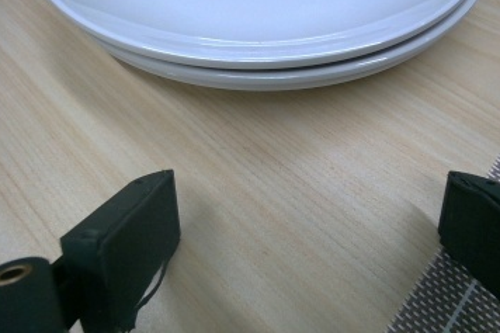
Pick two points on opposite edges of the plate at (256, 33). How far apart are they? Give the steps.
Physical span ≈ 11.3 cm
Edge pixels: (89, 32), (419, 32)
Apparent span = 419 − 89 = 330 px
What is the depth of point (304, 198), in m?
0.11
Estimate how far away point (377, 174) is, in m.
0.11
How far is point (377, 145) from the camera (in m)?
0.12
